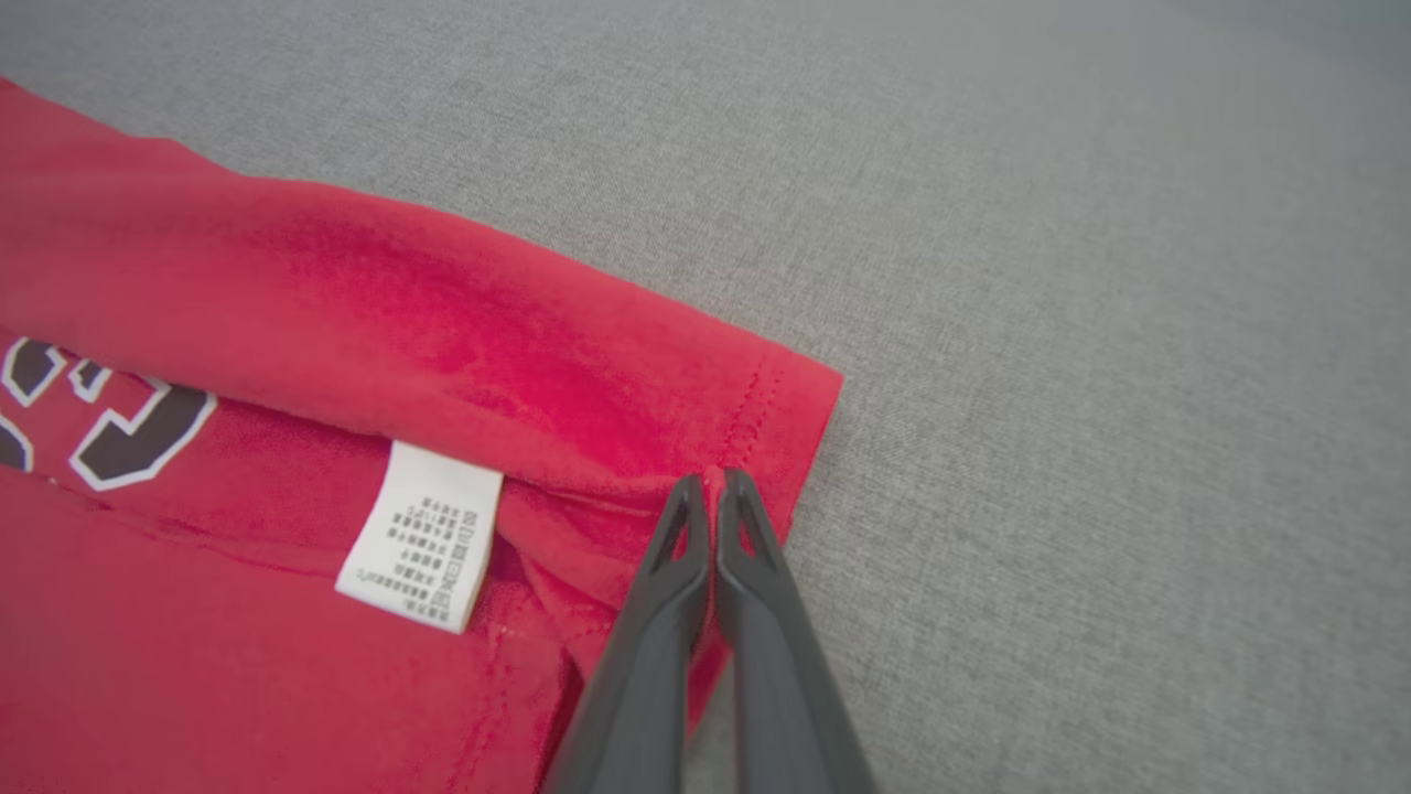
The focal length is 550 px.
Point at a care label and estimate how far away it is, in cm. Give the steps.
Position in the image: (419, 534)
Edges: (398, 614), (451, 458)
Apparent size = √((451 - 398)² + (614 - 458)²) = 165 px
True size ≈ 3.1 cm
Depth = focal length · true size / apparent size = 550 · 3.1 / 165 = 10.3 cm
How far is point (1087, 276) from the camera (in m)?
0.14
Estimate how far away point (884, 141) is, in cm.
15.8
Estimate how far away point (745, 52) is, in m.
0.18
